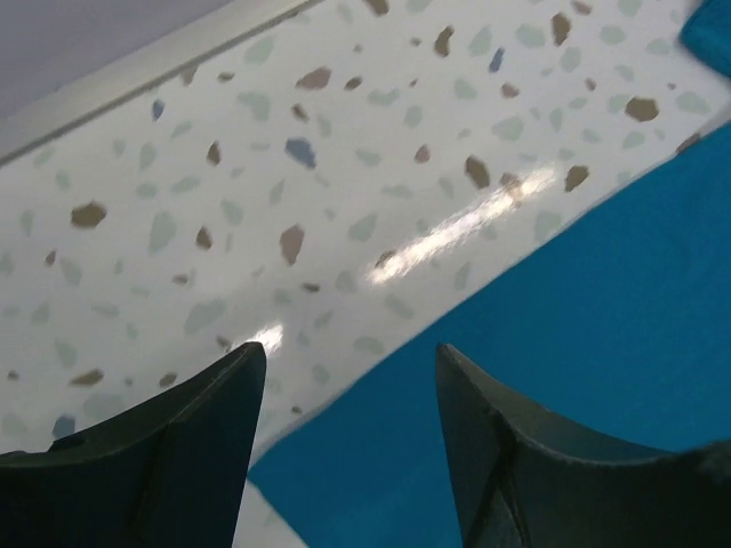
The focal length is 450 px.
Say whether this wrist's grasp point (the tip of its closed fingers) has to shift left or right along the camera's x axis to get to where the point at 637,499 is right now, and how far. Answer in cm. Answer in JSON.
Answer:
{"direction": "right", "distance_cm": 3.5}

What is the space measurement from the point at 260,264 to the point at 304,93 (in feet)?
0.34

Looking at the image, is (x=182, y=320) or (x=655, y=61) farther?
(x=655, y=61)

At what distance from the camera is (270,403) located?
0.813ft

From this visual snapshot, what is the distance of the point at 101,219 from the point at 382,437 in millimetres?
199

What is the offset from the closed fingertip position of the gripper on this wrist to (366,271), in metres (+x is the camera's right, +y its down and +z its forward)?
(0.004, -0.028, 0.107)

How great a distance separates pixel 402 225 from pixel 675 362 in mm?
184

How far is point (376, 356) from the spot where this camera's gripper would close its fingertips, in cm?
10.8

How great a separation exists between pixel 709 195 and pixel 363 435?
0.26 m

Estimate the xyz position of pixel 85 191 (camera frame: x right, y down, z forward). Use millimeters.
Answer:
(-161, -48, 246)

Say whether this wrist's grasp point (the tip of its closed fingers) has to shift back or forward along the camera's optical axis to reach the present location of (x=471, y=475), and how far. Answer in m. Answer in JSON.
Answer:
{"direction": "back", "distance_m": 0.051}

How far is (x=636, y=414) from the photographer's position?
0.26 metres

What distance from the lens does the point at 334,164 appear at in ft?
0.84

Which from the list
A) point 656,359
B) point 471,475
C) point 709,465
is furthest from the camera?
point 656,359

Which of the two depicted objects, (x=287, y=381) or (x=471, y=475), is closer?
(x=471, y=475)

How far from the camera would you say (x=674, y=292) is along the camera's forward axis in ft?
0.88

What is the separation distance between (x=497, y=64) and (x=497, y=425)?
0.25 meters

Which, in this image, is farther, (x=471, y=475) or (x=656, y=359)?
(x=656, y=359)

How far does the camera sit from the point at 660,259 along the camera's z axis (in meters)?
0.27

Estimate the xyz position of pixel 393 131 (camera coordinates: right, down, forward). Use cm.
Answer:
(1.2, -8.5, 26.0)

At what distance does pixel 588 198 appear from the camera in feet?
0.88

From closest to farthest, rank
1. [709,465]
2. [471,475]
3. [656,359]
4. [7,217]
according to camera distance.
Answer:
[709,465], [471,475], [7,217], [656,359]

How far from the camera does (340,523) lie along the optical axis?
9.72 inches

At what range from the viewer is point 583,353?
0.26 m

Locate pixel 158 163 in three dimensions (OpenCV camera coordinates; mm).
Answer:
(-121, -64, 250)

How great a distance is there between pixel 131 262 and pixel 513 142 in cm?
23.1

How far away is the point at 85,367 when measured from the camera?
24.1 centimetres
